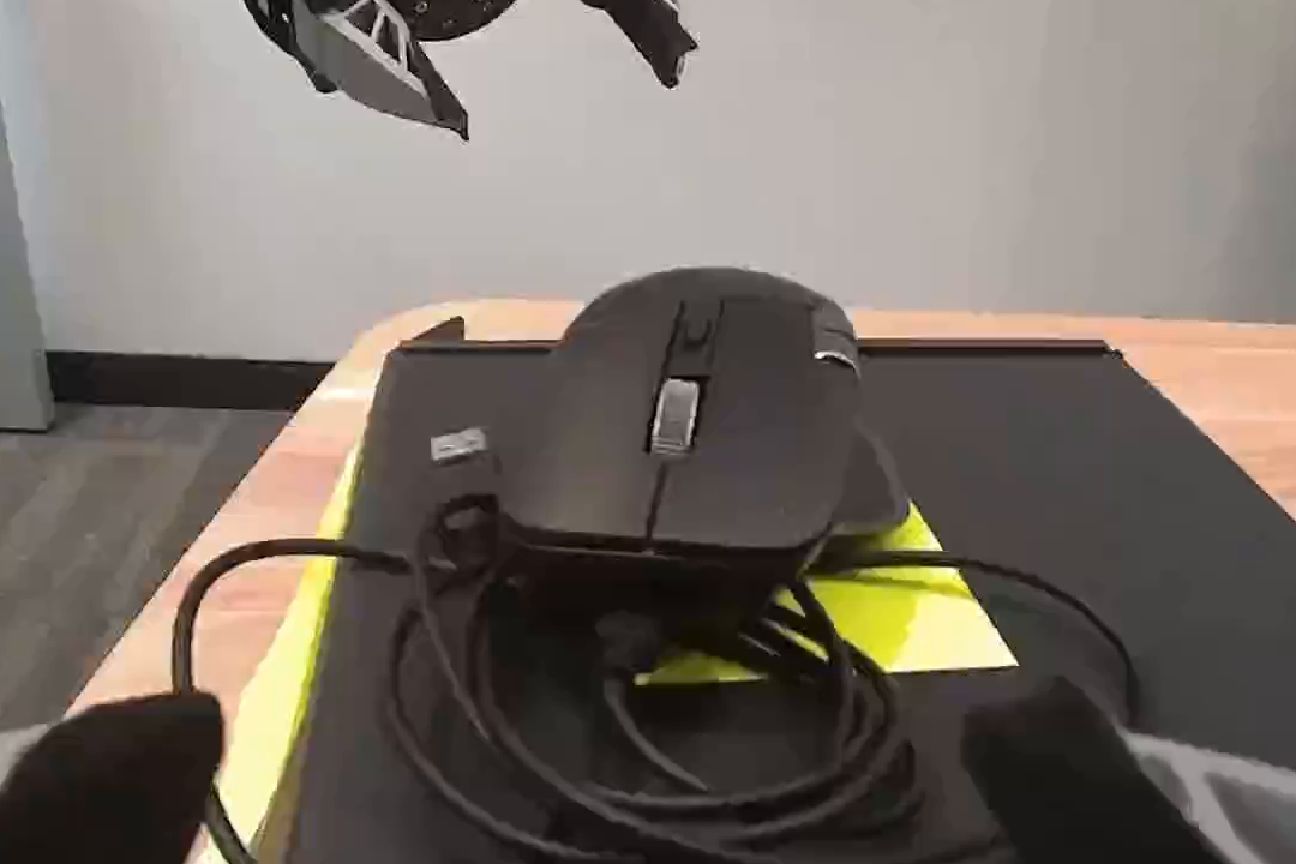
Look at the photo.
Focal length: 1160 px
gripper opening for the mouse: 0.056 metres
